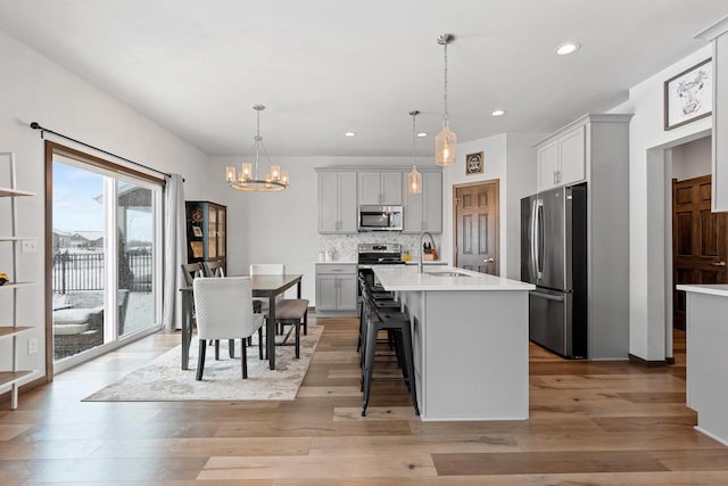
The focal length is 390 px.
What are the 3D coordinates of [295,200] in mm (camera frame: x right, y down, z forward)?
(-1158, -708, 6594)

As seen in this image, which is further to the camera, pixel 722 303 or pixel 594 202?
pixel 594 202

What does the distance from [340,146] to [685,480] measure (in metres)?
5.17

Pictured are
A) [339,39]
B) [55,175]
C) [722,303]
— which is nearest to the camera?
[722,303]

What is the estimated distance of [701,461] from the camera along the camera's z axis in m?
2.02

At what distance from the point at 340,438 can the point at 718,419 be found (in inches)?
84.2

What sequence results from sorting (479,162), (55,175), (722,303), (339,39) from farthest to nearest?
(479,162) > (55,175) > (339,39) > (722,303)

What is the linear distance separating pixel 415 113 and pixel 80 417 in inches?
158

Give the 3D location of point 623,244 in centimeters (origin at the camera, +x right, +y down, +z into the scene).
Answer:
(254, 1, 382)

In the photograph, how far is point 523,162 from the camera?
528cm

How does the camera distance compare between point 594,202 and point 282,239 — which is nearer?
point 594,202

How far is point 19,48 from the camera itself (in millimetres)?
2889

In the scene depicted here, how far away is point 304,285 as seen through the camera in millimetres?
6605

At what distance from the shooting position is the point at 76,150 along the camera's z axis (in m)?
3.48

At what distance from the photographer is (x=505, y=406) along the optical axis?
8.19ft

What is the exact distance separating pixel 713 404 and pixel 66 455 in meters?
3.60

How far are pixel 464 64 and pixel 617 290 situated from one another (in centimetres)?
260

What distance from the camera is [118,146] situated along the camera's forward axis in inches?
162

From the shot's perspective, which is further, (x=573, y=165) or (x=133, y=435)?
(x=573, y=165)

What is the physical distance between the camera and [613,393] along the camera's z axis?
2959mm

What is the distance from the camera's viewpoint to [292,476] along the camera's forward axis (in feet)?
6.24

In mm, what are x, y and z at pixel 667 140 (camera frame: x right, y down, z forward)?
(2620, -885, 3387)

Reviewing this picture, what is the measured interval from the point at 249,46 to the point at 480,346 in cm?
269
